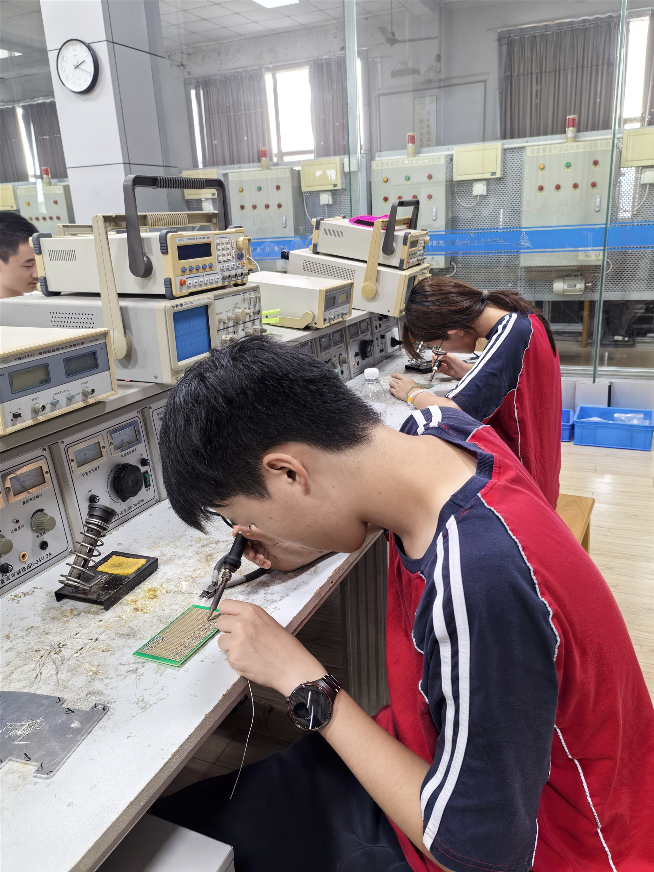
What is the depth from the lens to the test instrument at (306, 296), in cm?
205.5
